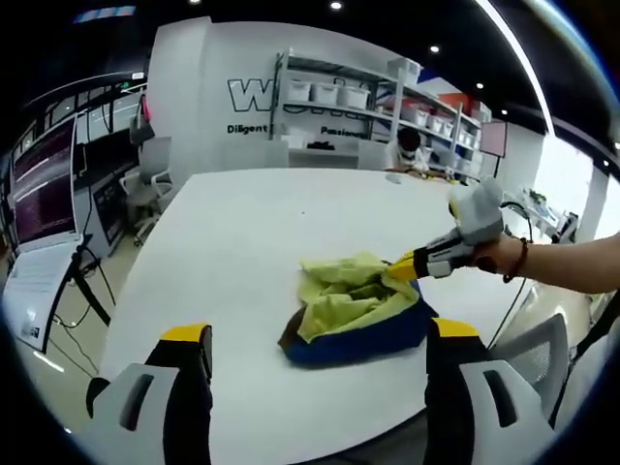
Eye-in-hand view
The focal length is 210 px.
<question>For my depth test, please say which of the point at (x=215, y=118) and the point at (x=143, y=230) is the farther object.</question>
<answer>Looks like the point at (x=215, y=118).</answer>
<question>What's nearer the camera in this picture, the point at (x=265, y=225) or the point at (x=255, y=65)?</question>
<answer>The point at (x=265, y=225) is nearer.</answer>
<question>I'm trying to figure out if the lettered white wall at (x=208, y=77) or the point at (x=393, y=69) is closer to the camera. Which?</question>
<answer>The closer one is the lettered white wall at (x=208, y=77).</answer>
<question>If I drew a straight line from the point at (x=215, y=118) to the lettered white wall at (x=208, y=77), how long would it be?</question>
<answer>Around 0.60 m.</answer>
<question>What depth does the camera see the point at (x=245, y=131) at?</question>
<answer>About 2.37 m.</answer>
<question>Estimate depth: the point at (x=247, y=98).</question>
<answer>I'd estimate 2.14 m.</answer>
